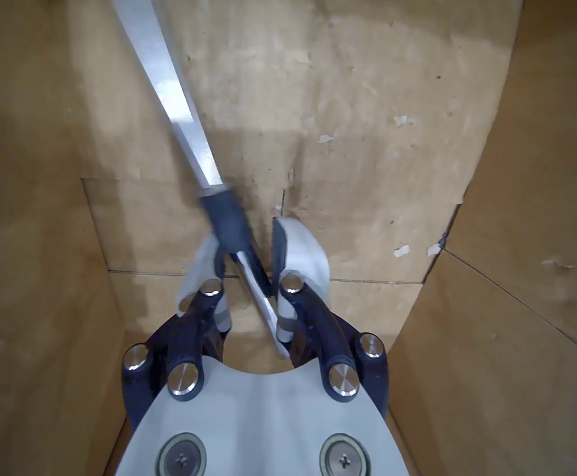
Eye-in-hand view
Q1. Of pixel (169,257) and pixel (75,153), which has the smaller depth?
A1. pixel (75,153)

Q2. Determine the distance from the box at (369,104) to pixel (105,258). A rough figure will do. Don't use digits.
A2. one hundred seventy-five millimetres

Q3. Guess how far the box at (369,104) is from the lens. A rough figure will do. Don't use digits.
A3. one hundred two millimetres

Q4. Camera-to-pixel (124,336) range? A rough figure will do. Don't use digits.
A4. one hundred fifty-nine millimetres

